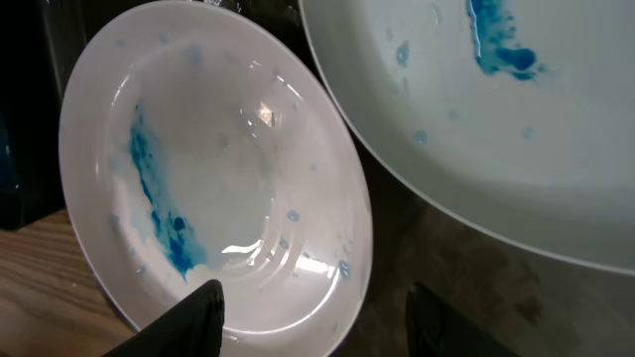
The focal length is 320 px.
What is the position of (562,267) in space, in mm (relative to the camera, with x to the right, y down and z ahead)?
(88, 32, 114)

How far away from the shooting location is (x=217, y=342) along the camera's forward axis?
9.0cm

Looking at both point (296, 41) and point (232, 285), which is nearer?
point (296, 41)

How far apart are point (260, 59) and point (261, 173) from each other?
5.2cm

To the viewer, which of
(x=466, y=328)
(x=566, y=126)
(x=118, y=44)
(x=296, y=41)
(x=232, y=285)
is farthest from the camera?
(x=232, y=285)

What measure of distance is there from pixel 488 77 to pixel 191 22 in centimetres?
12.4

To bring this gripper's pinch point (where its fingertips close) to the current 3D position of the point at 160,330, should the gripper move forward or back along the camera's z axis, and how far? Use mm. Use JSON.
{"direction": "back", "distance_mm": 32}

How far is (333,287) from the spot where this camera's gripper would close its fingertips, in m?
0.05

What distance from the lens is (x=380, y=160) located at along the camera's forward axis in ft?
0.36

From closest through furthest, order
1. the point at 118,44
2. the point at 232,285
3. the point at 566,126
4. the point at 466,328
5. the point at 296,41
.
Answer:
the point at 466,328, the point at 566,126, the point at 296,41, the point at 118,44, the point at 232,285

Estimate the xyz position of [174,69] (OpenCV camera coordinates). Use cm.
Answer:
(-7.2, -5.5, 16.5)

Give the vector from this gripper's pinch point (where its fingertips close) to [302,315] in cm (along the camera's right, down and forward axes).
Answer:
(-0.6, 3.4, 6.4)

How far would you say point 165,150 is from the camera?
0.18 meters

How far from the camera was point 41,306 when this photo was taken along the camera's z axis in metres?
0.29

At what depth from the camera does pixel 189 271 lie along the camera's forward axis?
189 millimetres

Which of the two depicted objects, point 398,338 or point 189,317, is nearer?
point 189,317

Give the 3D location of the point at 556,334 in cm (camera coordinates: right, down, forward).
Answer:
(9.0, 5.9, 11.9)

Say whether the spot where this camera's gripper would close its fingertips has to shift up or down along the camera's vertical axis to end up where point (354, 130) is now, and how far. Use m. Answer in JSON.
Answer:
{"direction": "up", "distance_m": 0.051}

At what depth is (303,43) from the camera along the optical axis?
0.435 ft

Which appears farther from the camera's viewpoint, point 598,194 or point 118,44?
point 118,44

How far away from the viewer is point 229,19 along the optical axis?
130 mm

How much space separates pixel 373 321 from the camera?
149 millimetres

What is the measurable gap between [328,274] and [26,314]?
0.33 metres

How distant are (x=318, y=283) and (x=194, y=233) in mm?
78

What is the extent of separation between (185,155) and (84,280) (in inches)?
6.38

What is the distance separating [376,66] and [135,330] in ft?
0.82

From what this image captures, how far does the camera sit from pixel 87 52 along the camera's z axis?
15.5cm
